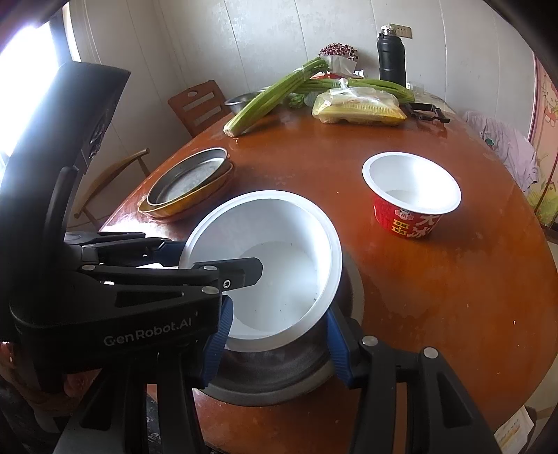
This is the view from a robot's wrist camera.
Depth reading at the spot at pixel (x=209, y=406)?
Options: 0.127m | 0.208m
0.127m
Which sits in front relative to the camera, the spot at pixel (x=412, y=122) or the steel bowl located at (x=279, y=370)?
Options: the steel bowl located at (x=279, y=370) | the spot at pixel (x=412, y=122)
the steel bowl located at (x=279, y=370)
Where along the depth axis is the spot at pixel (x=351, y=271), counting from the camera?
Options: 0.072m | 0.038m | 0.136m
0.136m
